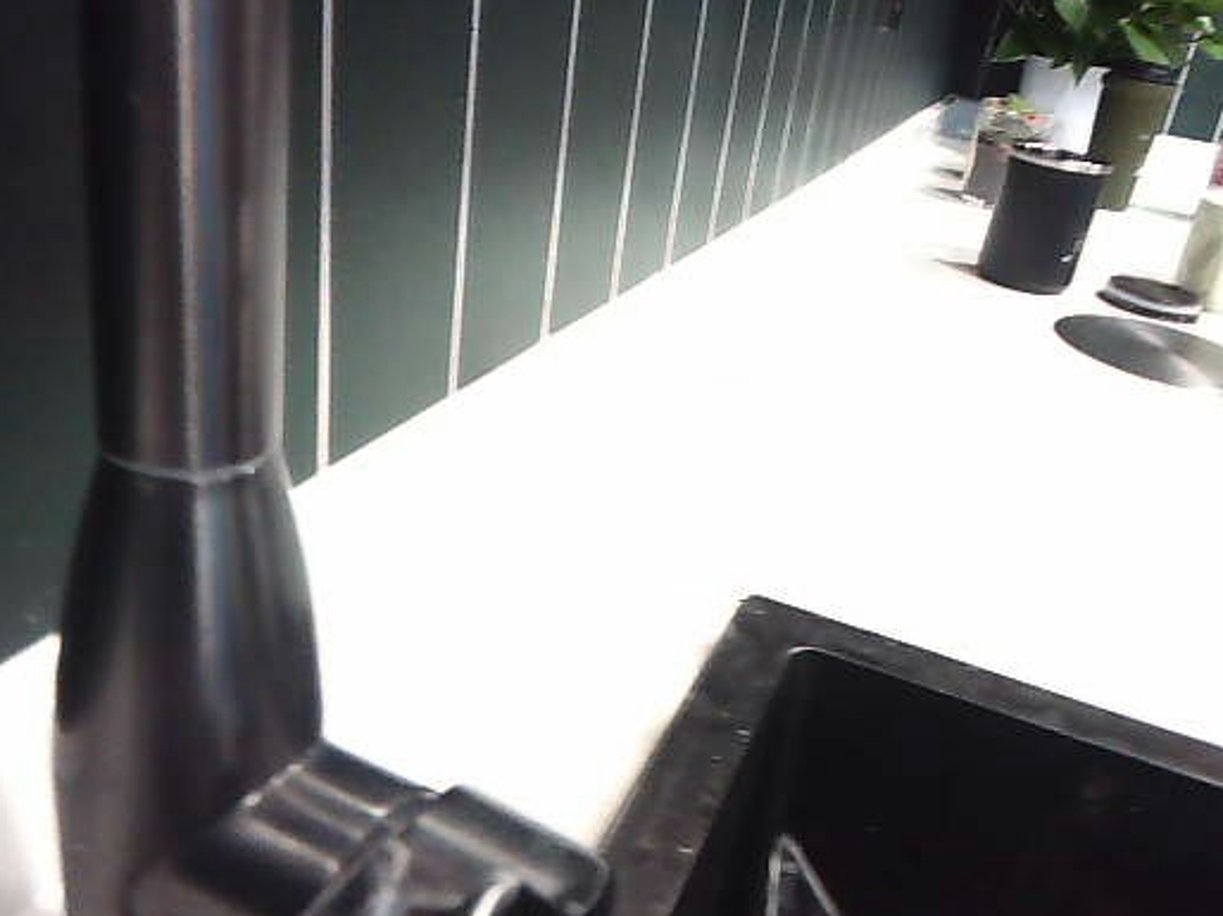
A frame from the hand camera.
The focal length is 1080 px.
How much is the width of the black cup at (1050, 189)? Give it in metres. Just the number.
0.074
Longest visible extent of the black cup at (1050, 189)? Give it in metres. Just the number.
0.109
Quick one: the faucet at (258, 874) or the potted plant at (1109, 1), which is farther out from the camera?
potted plant
